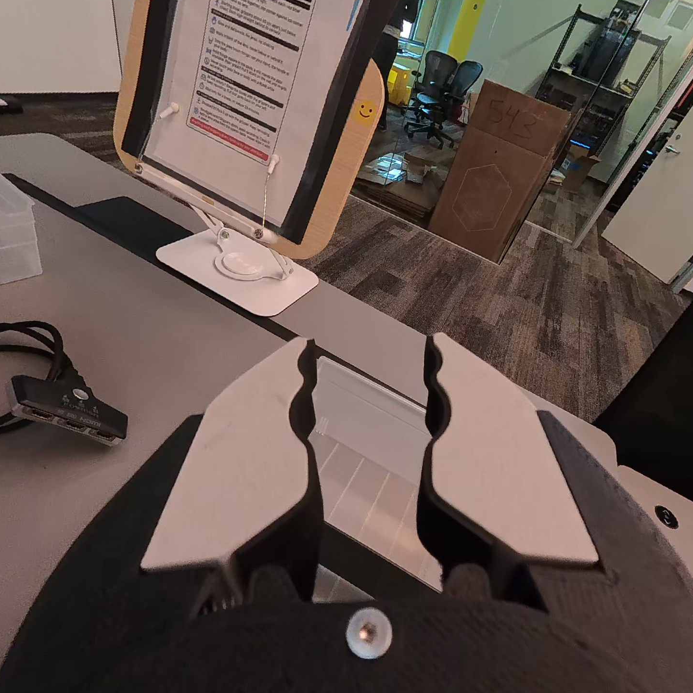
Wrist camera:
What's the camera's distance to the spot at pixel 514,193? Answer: 2465 mm.
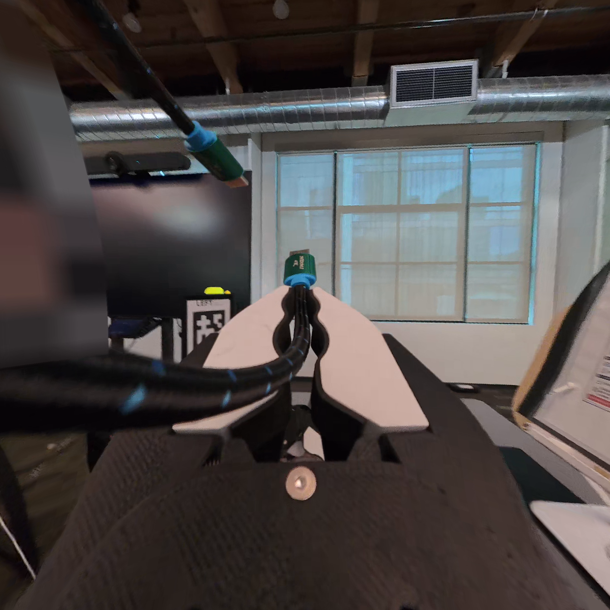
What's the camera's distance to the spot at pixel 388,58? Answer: 2555 mm.
